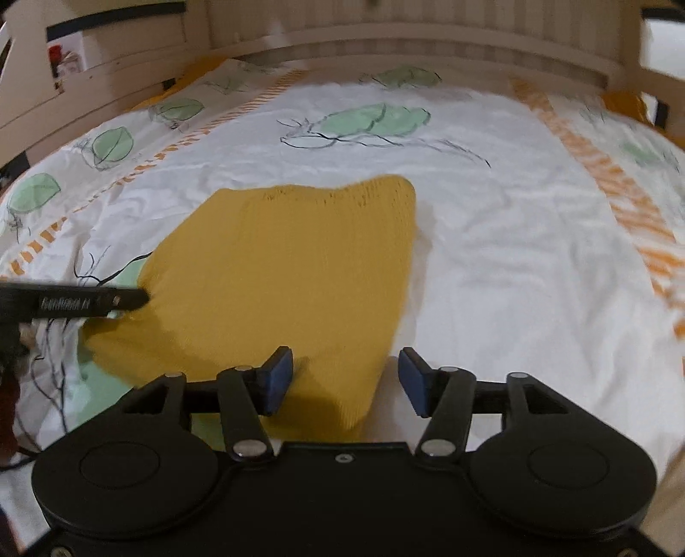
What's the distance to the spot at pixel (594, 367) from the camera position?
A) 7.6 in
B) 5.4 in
B) 5.4 in

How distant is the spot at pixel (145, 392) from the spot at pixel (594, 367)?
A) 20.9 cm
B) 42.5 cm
A) 20.9 cm

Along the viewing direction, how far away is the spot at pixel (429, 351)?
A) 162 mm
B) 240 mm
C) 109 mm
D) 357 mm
A) 162 mm

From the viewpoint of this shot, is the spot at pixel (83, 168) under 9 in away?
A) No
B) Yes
A) No

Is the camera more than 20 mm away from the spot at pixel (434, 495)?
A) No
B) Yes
B) Yes

